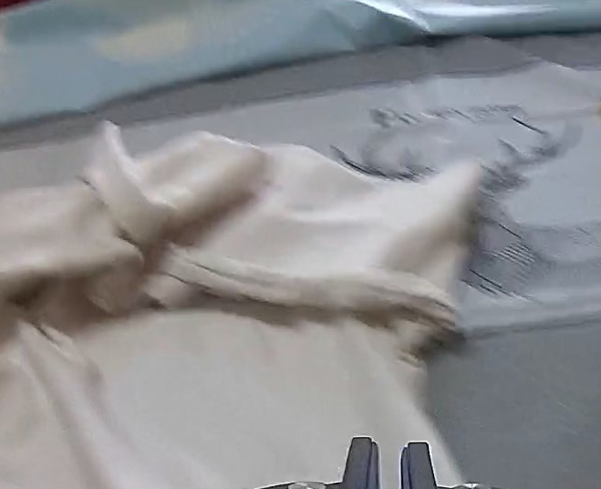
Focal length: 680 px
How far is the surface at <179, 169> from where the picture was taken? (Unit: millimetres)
451
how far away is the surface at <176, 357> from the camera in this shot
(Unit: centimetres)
38.1
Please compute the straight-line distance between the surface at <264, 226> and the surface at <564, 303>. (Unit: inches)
7.3
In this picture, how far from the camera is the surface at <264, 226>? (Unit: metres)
0.420
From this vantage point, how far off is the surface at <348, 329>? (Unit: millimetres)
372
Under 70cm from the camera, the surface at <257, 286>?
yes
